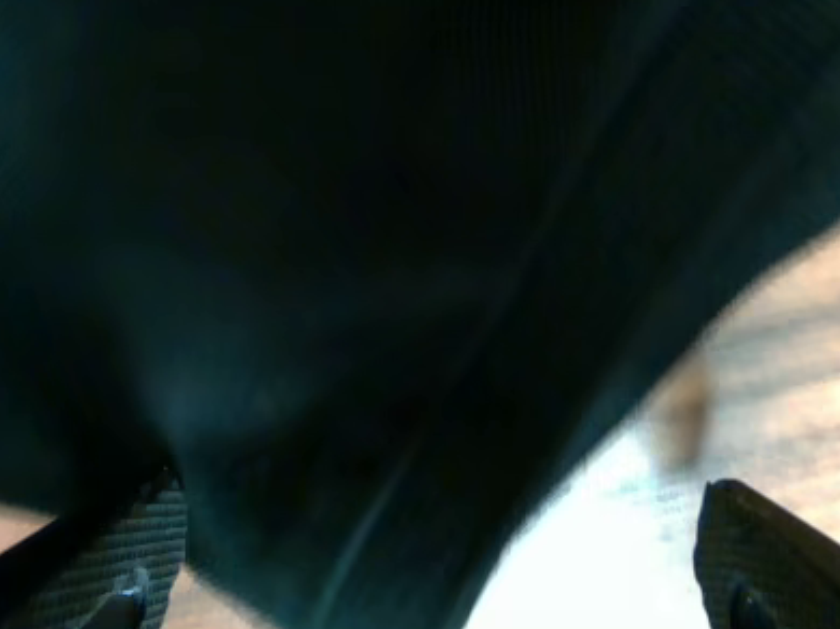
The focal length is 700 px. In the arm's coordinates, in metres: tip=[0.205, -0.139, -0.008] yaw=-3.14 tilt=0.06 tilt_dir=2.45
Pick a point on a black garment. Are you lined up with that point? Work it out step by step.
Black garment: pixel (283, 169)
Going straight down, the gripper lands at: (437, 459)
Gap right in the image ≈ -0.019 m
Gap up in the image ≈ 0.044 m
Image right, in the arm's axes = (cos(yaw), sin(yaw)) = (cos(-3.14), sin(-3.14)) = (-1.000, -0.002)
Image up, in the arm's axes = (-sin(yaw), cos(yaw)) = (0.002, -1.000)
Move = gap right × image right + gap up × image up = -0.019 × (-1.000, -0.002) + 0.044 × (0.002, -1.000) = (0.019, -0.044) m
New position = tip + move = (0.205, -0.139) + (0.019, -0.044) = (0.224, -0.183) m
Length of the move = √(0.019² + (-0.044)²) = 0.048 m
Lined up (within 0.02 m)? 0.048 ≥ 0.02, so no
